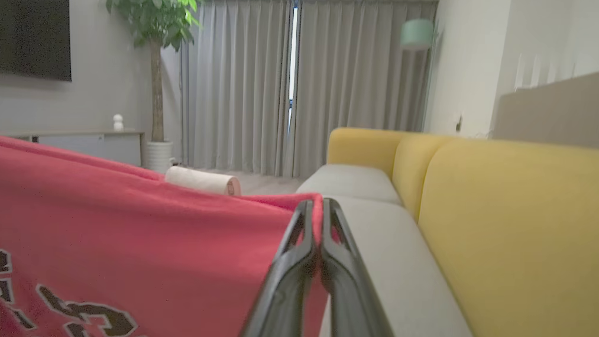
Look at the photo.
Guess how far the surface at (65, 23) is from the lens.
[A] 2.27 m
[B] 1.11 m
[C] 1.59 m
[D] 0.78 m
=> A
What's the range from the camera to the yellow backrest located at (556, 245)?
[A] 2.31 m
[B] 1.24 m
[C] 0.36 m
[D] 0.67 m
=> C
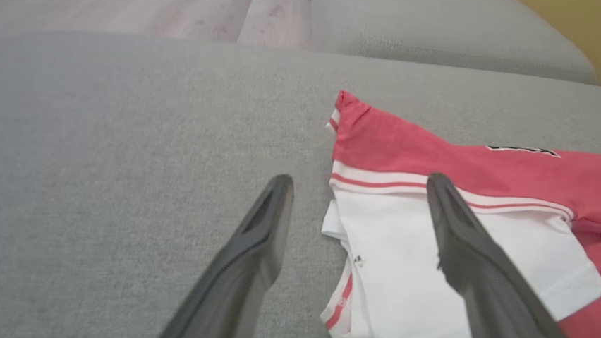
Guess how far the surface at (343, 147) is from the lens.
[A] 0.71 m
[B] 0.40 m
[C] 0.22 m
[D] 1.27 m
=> C
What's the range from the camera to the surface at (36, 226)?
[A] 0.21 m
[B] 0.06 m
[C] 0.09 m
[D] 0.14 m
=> A
